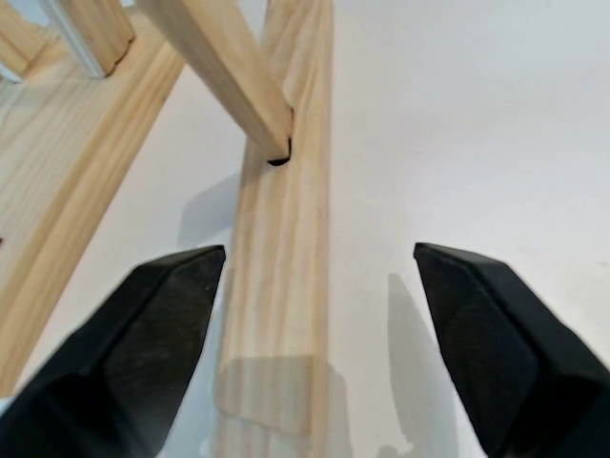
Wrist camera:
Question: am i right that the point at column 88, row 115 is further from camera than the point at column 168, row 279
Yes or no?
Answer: yes

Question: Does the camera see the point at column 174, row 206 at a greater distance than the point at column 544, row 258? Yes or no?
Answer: yes

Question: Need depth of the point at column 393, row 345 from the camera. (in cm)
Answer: 10.6 centimetres

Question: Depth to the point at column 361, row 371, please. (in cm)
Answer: 10.5 centimetres

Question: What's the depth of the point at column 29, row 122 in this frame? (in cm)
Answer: 18.1 centimetres

